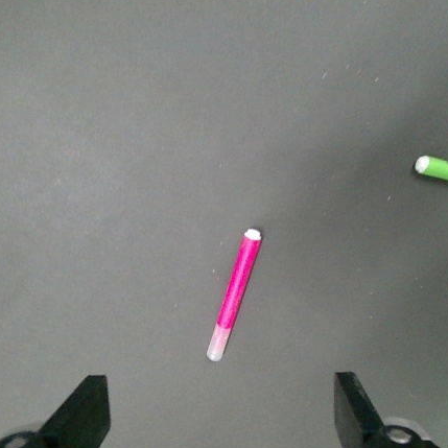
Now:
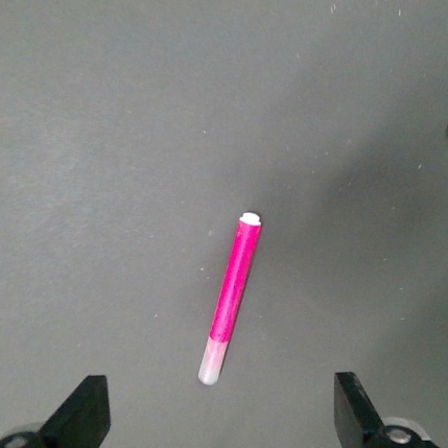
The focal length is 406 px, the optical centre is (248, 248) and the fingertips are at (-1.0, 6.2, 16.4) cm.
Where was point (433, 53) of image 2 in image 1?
[403, 111]
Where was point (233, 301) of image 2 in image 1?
[237, 297]
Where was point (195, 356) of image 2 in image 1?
[204, 337]
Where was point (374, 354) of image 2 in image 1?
[349, 344]
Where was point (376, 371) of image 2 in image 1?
[350, 358]
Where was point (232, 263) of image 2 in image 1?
[237, 268]
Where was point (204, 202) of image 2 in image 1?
[217, 219]
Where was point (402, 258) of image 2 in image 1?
[373, 269]
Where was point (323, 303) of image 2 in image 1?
[308, 301]
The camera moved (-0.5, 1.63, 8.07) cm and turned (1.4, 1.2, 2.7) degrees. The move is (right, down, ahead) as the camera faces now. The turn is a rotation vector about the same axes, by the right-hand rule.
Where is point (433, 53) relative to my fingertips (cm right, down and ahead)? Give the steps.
Same point in image 1: (403, 111)
Lens distortion: small
Without the rotation = (403, 111) rotated by (-1.4, -1.2, -2.7) degrees = (386, 116)
Shift in y = 116 − 53 = 63 px
Pixels from centre = 116 − 248 = -132 px
Depth = (focal length × move down − pixels from centre × move ahead) ÷ shift = (406 × 1.63 − (-132) × 8.07) ÷ 63 = (661.78 − (-1065.24)) ÷ 63 = 1727.02 ÷ 63 = 27.4 cm
Right of the camera ≈ 12.7 cm
Down from the camera ≈ -13.4 cm
From the fingertips = (right, down, depth) − fingertips = (12.7, -13.4, 27.4) − (-1.0, 6.2, 16.4) = (13.7, -19.6, 11.0) cm
Between the fingers? no
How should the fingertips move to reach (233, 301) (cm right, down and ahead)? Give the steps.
Same point in image 1: (237, 297)
Lens distortion: small
Without the rotation = (237, 297) rotated by (-1.4, -1.2, -2.7) degrees = (231, 308)
Shift in y = 308 − 301 = 7 px, too small to triangulate
Depth by eye ≈ 29.3 cm
Right of the camera = (x − centre x) × depth ÷ focal length = (233 − 248) × 29.3 ÷ 406 = -1.1 cm
Down from the camera = (y − centre y) × depth ÷ focal length = (301 − 248) × 29.3 ÷ 406 = 3.8 cm
From the fingertips = (right, down, depth) − fingertips = (-1.1, 3.8, 29.3) − (-1.0, 6.2, 16.4) = (-0.1, -2.4, 12.9) cm
Between the fingers? no
